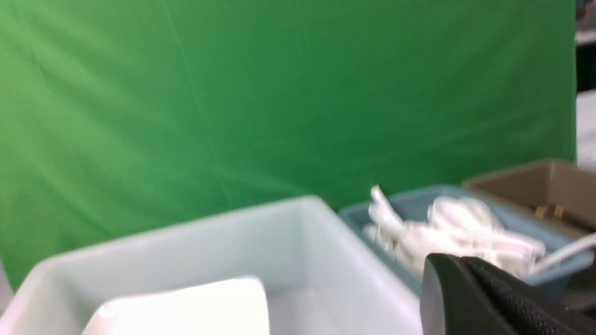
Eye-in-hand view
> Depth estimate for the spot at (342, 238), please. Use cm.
~51.9 centimeters
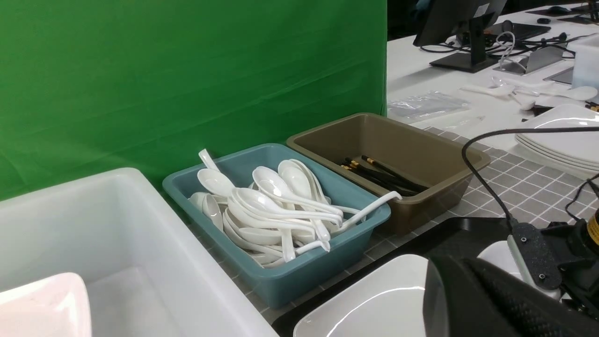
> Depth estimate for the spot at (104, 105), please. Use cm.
~59.4 centimeters
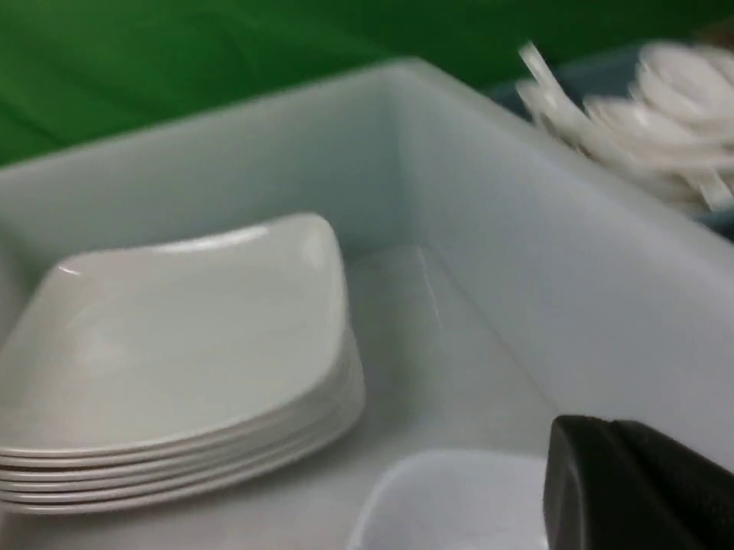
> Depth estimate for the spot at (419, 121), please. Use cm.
~55.0 centimeters
